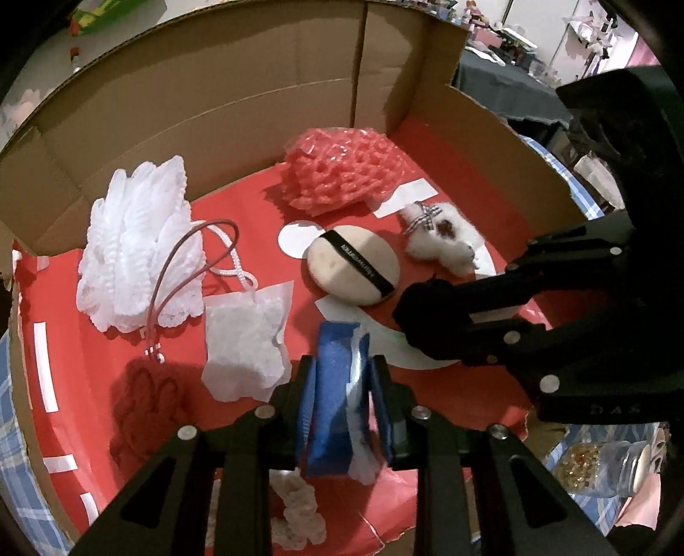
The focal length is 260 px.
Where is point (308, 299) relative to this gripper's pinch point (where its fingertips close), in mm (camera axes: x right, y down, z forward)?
(-19, -33, 17)

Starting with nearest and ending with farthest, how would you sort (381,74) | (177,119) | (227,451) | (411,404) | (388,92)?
(227,451) → (411,404) → (177,119) → (381,74) → (388,92)

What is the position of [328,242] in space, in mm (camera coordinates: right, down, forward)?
(-8, -32, 151)

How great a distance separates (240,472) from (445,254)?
0.157 meters

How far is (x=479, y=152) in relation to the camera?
167 mm

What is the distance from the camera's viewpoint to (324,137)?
0.438 ft

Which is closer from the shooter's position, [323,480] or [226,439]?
[226,439]

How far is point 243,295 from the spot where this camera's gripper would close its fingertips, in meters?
0.063

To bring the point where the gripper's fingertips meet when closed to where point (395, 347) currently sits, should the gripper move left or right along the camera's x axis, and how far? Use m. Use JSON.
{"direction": "right", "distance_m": 0.030}

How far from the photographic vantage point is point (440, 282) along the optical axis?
0.126 meters

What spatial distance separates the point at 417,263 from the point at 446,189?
0.285 ft

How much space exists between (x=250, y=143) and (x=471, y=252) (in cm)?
16.9

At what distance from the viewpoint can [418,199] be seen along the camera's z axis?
19.3 cm

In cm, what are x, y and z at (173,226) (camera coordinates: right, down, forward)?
(-7.6, -3.2, 9.8)

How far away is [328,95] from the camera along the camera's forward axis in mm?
151

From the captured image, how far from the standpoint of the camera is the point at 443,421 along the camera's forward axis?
0.071 m

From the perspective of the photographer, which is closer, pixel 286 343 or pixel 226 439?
pixel 226 439

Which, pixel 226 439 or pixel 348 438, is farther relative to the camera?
pixel 348 438

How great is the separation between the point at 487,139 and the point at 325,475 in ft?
0.794

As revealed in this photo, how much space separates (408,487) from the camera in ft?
0.359

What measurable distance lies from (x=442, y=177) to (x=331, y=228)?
0.114 meters

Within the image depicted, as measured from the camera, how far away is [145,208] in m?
0.090

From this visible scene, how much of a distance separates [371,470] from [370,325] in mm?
77

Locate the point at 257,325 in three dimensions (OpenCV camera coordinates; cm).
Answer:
(-4.2, 1.4, 12.5)

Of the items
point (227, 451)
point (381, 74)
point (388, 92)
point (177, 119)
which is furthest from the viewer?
point (388, 92)

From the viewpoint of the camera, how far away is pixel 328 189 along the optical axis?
0.469ft

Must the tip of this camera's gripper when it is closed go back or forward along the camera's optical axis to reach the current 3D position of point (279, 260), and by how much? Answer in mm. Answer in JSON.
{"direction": "forward", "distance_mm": 25}
